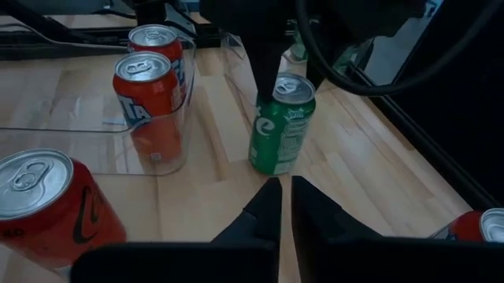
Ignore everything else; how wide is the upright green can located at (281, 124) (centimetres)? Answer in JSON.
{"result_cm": 5.9}
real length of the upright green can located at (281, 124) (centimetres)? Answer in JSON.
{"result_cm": 13.1}
